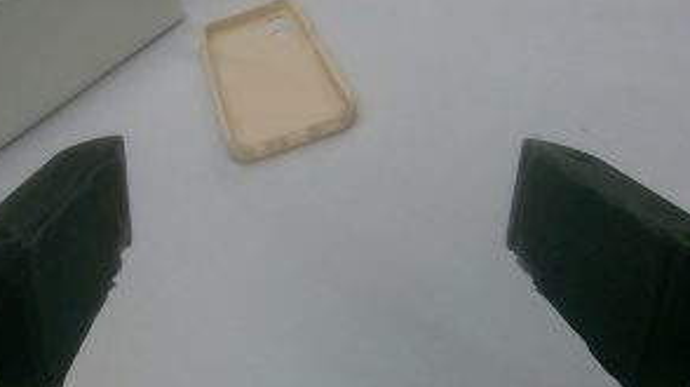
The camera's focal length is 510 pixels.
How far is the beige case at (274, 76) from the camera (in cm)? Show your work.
Actual size ≈ 8.4 cm
Endpoints: (214, 98), (327, 59)
Apparent size = √((327 − 214)² + (98 − 59)²) = 120 px
Distance from the camera = focal length × actual size ÷ apparent size = 510 × 8.4 ÷ 120 = 35.7 cm
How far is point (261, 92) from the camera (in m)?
0.350
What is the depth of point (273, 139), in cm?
30.1
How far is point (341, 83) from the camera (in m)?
0.326
